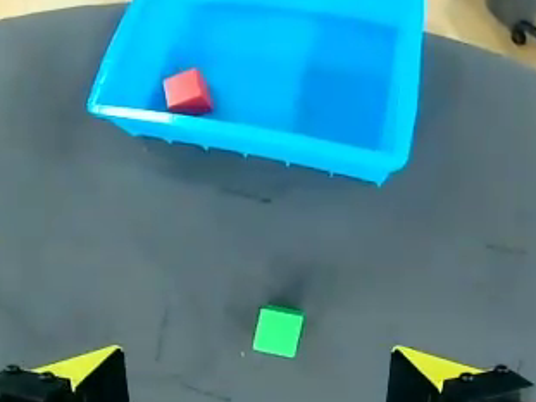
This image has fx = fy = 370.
Suppose the red cube at (x=186, y=88) gets packed so it sits right over the green cube at (x=278, y=330). In the photo, does the red cube at (x=186, y=88) move right or left?
[A] right
[B] left

A

If I add a logo on one half, which half makes it overlap the red cube at (x=186, y=88), left or right?
[A] left
[B] right

A

